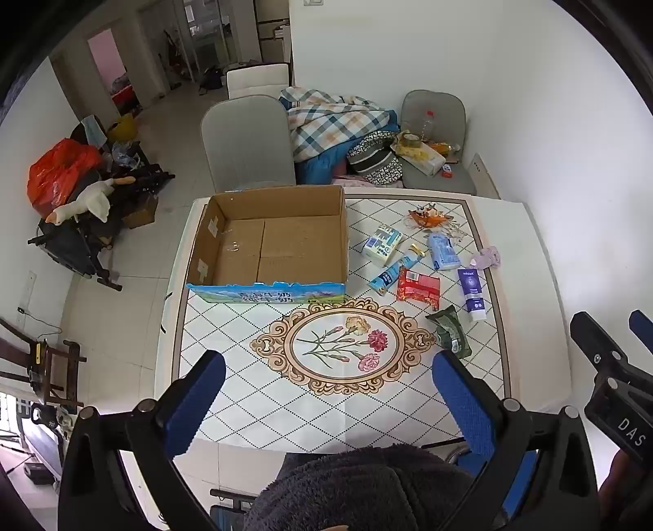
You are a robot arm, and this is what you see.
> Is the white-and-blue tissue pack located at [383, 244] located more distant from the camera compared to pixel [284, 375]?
yes
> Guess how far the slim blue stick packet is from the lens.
roughly 0.538 m
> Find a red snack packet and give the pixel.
[419, 288]
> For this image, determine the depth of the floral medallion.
roughly 0.500 m
